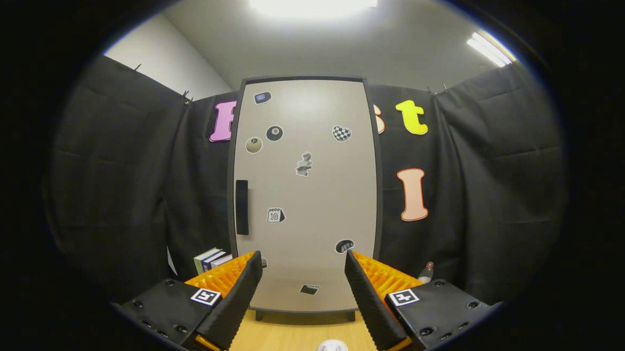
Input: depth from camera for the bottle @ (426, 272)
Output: ~473 mm
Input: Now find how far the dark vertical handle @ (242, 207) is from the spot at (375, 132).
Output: ~389 mm
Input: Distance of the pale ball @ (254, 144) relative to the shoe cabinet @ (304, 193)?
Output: ~183 mm
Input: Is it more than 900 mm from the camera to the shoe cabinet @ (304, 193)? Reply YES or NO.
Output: NO
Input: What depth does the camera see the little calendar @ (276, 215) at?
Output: ~386 mm
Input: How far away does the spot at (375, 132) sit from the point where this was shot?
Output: ~416 mm
